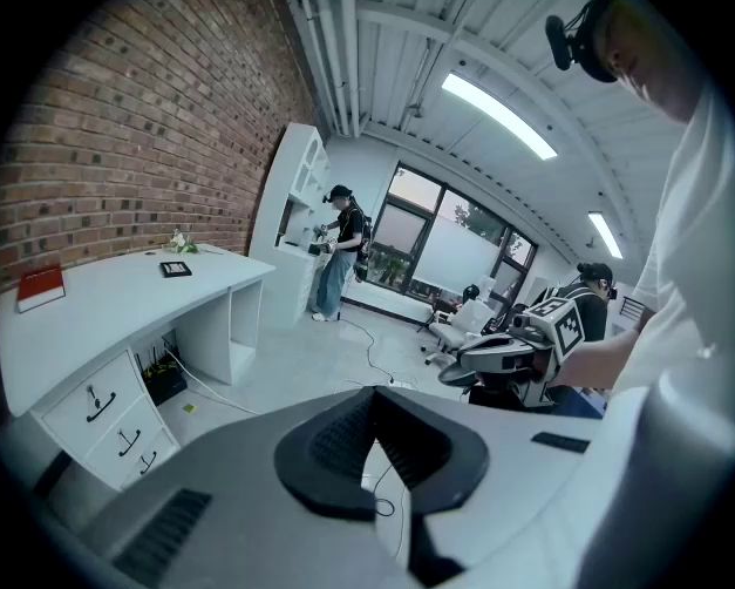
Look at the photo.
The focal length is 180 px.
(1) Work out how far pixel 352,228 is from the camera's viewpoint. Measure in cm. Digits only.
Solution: 175
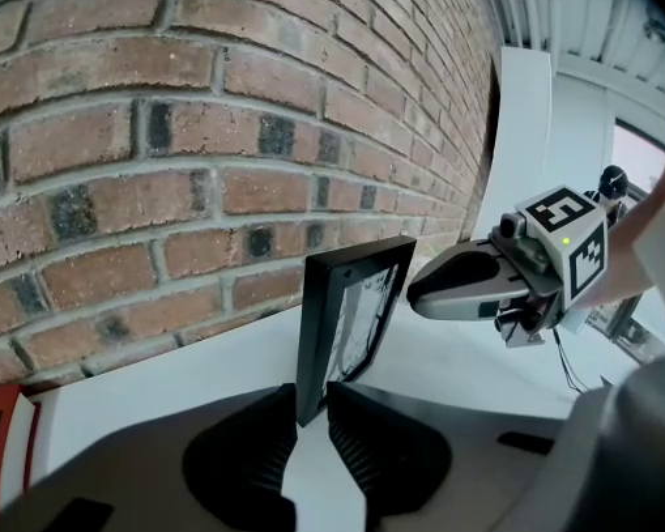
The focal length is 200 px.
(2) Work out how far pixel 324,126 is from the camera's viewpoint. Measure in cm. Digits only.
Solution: 22
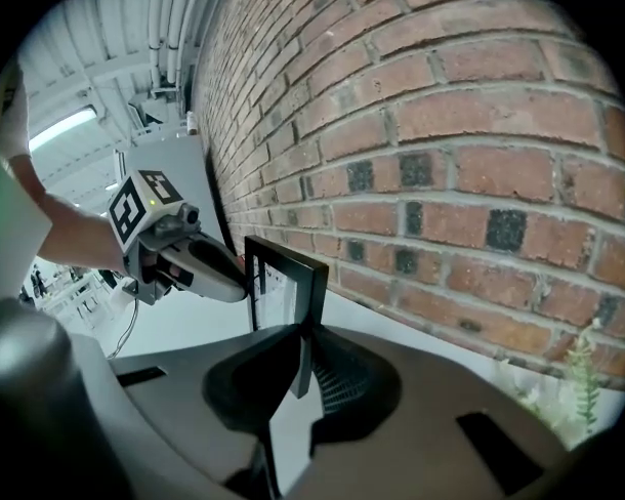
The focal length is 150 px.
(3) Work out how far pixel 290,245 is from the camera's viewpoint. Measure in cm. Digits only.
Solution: 43
